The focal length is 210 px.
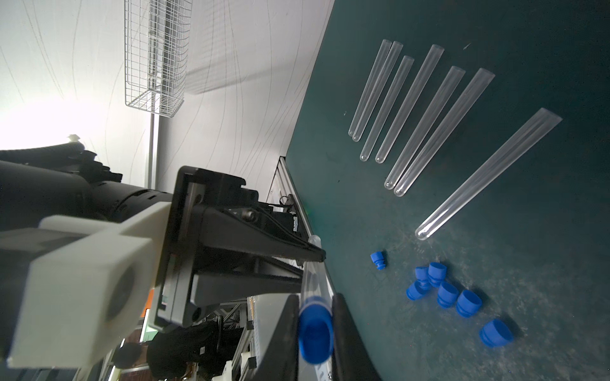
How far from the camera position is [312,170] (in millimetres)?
538

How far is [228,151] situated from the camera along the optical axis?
0.715 meters

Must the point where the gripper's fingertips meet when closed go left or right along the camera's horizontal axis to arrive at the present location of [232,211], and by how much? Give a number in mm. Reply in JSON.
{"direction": "left", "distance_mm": 54}

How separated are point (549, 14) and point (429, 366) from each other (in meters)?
0.324

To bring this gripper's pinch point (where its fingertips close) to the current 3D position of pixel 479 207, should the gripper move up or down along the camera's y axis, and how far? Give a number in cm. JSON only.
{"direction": "up", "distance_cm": 3.1}

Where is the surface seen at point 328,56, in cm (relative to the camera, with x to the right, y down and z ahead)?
(4.4, -31.9, 56.6)

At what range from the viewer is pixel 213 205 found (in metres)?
0.145

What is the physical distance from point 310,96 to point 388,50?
0.305m

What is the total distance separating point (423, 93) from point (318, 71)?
0.399 meters

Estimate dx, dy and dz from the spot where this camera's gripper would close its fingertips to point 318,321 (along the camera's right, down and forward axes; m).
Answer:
(0.002, -0.005, -0.019)

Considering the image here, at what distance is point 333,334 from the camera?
2.91 inches

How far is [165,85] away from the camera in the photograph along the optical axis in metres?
0.560

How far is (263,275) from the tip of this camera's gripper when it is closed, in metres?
0.057

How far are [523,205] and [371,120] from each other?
235mm

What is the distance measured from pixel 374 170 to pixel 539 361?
24.3 cm

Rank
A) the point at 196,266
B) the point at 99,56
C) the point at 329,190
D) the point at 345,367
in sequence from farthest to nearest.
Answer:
the point at 99,56, the point at 329,190, the point at 196,266, the point at 345,367

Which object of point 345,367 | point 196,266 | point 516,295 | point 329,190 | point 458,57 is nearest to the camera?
point 345,367

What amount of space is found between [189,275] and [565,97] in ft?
0.979

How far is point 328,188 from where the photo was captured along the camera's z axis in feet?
1.485

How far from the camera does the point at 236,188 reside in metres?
0.168

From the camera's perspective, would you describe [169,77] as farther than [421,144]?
Yes

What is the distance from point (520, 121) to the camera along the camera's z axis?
0.614 ft

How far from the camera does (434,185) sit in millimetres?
248

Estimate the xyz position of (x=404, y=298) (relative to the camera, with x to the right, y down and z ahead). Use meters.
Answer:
(0.111, 0.127, 0.258)

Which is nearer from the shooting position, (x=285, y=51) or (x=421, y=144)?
(x=421, y=144)

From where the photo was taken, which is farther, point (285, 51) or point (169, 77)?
point (285, 51)

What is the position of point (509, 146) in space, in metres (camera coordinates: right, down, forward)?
(0.176, -0.032, 0.191)
